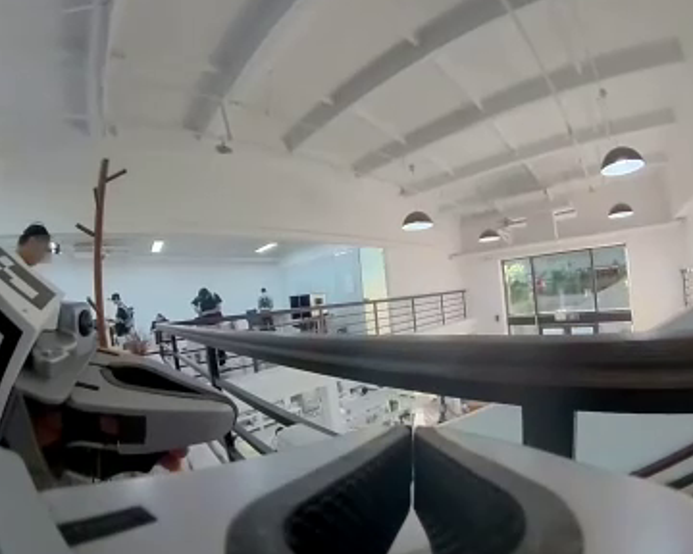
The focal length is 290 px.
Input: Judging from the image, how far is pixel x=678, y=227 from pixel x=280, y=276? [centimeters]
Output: Just about 765.6 cm.
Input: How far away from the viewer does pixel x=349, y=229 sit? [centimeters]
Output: Roughly 548.2 cm.
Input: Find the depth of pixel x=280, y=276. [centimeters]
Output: It's roughly 567.3 cm from the lens.
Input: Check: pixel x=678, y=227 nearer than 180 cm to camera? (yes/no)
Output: No
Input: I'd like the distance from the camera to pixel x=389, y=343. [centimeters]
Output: It's about 43.0 cm away.
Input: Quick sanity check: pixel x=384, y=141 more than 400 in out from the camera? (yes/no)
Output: No
